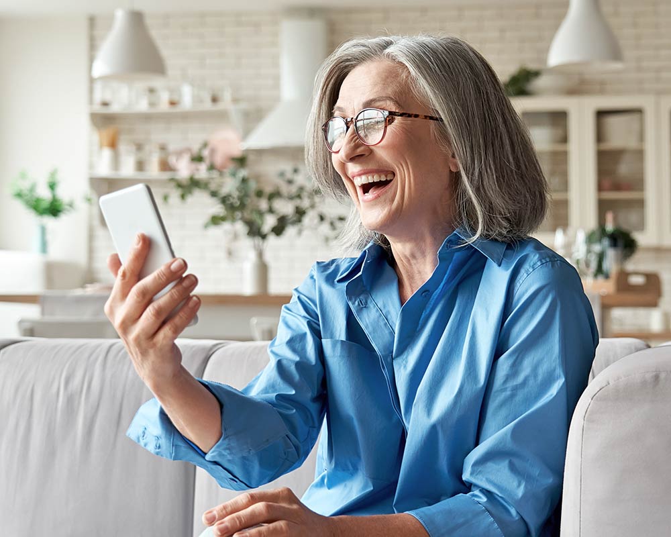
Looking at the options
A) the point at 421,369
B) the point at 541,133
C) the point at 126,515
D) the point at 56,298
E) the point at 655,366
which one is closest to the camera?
the point at 655,366

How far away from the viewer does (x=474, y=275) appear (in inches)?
53.1

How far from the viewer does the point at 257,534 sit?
1068 mm

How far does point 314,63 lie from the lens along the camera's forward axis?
6652mm

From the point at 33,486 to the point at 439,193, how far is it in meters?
1.01

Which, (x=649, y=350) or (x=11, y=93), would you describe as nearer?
(x=649, y=350)

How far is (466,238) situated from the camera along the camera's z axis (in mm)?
1357

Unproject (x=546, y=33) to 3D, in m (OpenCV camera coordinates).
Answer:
(1.61, -1.80, 6.75)

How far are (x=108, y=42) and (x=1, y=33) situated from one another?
9.36ft

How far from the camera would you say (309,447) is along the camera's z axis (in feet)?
4.69

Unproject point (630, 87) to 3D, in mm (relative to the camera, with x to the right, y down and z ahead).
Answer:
(2223, -1363, 6656)

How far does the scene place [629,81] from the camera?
6.66 m

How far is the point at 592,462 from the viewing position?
1.04 metres

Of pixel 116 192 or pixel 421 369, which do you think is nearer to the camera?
pixel 116 192

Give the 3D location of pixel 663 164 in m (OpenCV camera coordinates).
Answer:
(2.38, -0.75, 6.41)

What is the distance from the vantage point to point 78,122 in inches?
277

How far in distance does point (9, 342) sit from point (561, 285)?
1.27 metres

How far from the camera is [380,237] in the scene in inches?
60.6

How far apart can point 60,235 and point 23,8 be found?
176 cm

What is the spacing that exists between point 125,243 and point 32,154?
6371 millimetres

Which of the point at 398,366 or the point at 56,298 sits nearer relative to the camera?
the point at 398,366

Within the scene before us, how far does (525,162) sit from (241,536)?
0.73 metres

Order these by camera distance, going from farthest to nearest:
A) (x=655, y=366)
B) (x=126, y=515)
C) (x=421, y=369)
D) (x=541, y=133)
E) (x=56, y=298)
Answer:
(x=541, y=133)
(x=56, y=298)
(x=126, y=515)
(x=421, y=369)
(x=655, y=366)
